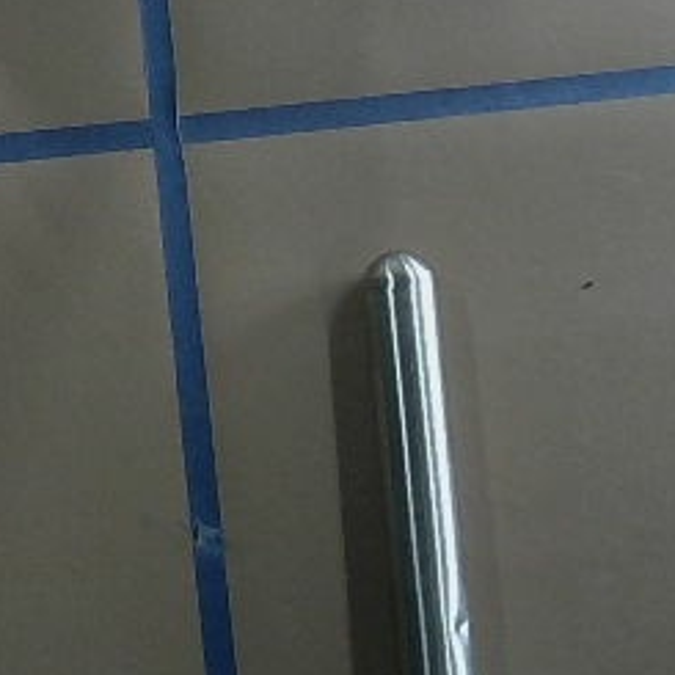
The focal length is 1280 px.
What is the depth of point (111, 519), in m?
0.414
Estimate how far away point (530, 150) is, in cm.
43.6
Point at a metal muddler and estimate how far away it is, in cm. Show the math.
Pixel: (400, 285)
Edges: (391, 539), (459, 533)
Apparent size = √((459 - 391)² + (539 - 533)²) = 68 px
True size ≈ 2.2 cm
Distance from the camera = focal length · true size / apparent size = 1280 · 2.2 / 68 = 41.4 cm
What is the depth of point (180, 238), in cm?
42.5
